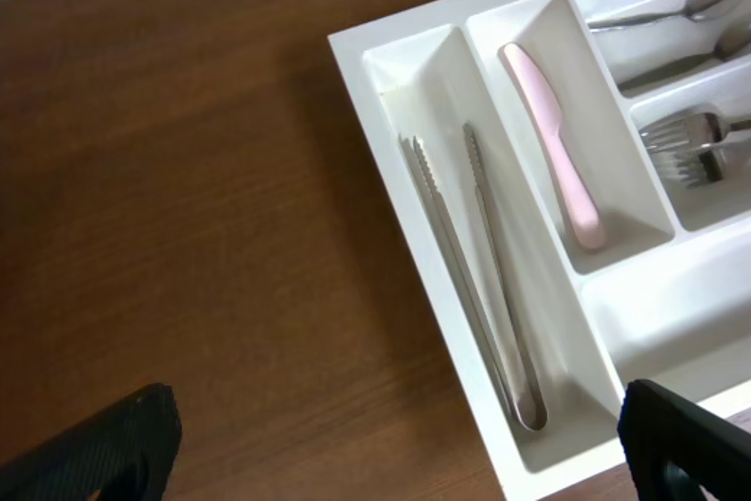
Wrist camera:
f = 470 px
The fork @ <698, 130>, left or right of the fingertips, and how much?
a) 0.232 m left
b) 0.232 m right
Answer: b) 0.232 m right
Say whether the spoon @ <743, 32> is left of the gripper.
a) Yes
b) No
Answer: b) No
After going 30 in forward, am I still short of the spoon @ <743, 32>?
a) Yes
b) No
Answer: b) No
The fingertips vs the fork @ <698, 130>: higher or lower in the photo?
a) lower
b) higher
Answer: a) lower
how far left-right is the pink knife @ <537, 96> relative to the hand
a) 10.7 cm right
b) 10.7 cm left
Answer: a) 10.7 cm right
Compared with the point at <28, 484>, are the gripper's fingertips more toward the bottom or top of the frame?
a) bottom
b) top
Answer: b) top
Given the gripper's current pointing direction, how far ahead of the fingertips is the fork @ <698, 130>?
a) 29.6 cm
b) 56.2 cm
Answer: a) 29.6 cm
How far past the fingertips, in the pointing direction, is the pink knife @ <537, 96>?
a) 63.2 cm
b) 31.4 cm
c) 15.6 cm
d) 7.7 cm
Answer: b) 31.4 cm
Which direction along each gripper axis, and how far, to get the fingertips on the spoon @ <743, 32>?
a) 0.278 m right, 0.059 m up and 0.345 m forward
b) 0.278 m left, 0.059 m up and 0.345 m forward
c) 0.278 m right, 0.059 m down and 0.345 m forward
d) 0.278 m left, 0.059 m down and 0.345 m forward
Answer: a) 0.278 m right, 0.059 m up and 0.345 m forward
